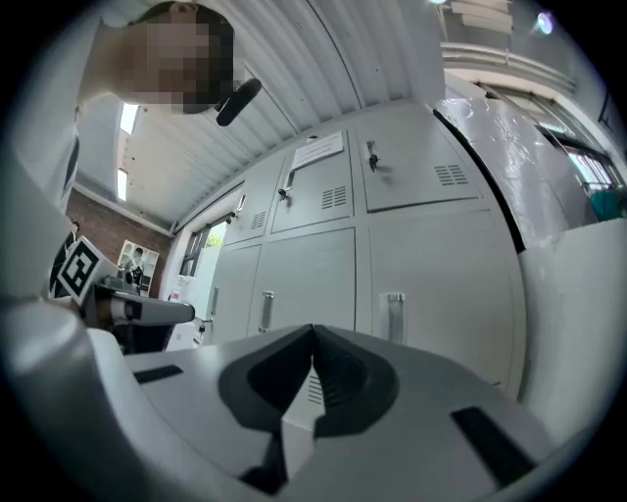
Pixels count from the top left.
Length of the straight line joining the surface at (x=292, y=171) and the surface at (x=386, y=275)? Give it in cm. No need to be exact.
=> 49cm
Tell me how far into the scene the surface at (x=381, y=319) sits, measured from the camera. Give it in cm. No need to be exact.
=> 23cm
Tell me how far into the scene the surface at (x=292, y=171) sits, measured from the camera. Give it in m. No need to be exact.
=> 0.52m
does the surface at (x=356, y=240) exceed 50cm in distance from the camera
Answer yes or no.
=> no
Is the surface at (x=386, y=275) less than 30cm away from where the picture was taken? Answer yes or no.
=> yes
